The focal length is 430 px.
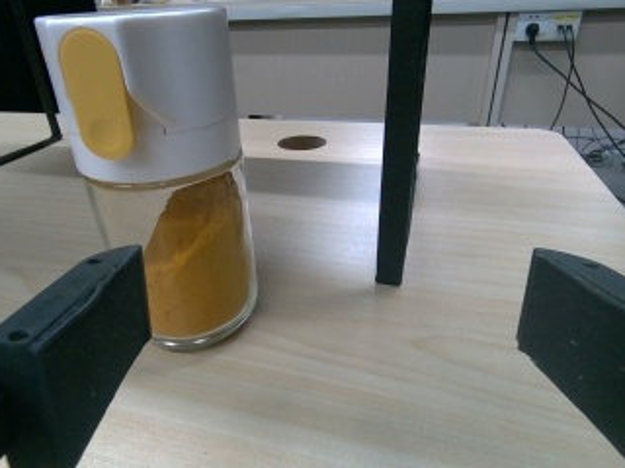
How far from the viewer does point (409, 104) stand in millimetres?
98

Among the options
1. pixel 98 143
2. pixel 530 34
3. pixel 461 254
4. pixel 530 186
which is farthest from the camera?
pixel 530 34

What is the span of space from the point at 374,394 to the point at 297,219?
9.1 centimetres

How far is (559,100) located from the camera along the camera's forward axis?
1354mm

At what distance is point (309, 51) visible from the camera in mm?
1459

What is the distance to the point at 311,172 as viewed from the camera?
219mm

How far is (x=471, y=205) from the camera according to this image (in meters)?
0.184

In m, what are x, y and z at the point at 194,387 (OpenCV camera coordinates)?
(-0.027, 0.035, 0.096)

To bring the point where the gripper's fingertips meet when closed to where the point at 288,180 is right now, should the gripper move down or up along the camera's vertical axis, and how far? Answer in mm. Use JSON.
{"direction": "up", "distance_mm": 33}

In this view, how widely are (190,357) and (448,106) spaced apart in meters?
1.489

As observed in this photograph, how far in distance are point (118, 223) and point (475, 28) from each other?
147.0 centimetres

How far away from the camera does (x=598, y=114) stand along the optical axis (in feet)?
4.436

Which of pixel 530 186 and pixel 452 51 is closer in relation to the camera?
pixel 530 186

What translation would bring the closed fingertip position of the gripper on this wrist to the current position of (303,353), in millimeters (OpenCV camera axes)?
(-6, 23, -7)

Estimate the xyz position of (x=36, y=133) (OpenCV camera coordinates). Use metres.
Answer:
(-0.216, -0.079, 0.320)

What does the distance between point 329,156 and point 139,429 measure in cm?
18.2

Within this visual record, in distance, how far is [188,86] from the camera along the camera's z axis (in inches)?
2.84

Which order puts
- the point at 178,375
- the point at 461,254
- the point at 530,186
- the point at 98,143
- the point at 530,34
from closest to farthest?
1. the point at 98,143
2. the point at 178,375
3. the point at 461,254
4. the point at 530,186
5. the point at 530,34

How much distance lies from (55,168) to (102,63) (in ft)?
0.699

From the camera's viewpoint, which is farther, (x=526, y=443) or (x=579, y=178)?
(x=579, y=178)

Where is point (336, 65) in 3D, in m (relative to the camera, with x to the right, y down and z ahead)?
(0.081, -0.577, 1.456)

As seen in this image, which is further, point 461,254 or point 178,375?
point 461,254

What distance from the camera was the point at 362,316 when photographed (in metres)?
0.118

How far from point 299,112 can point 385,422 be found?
1.569 meters

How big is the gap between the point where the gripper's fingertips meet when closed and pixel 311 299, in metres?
0.018

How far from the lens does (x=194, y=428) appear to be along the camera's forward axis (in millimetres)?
87

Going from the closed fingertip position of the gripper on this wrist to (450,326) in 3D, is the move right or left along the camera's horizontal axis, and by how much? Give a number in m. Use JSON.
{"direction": "right", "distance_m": 0.033}
